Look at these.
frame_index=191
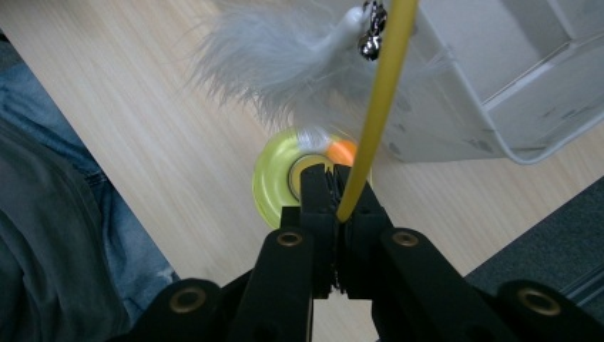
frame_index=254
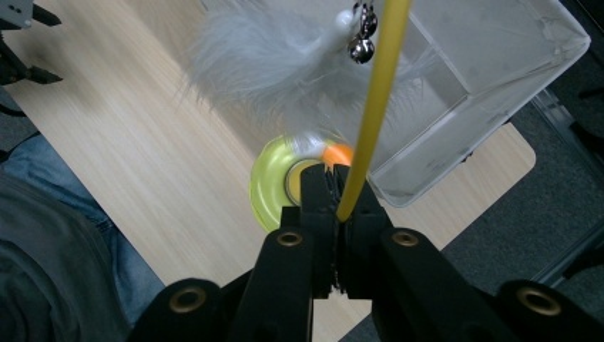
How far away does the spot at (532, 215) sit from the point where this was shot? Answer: 1148 mm.
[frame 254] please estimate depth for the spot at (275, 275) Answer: 61 mm.
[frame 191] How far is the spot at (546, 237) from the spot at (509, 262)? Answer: 150 mm.
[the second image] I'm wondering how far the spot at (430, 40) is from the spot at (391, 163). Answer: 212 mm.
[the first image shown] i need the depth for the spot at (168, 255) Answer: 382 mm.
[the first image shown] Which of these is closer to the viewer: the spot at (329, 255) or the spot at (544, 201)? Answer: The spot at (329, 255).
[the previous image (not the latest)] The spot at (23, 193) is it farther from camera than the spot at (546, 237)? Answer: Nope.
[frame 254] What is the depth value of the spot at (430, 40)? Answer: 503 mm.
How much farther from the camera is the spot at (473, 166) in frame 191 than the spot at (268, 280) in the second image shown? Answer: 328 mm.
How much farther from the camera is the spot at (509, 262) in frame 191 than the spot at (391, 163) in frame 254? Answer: 525 mm.
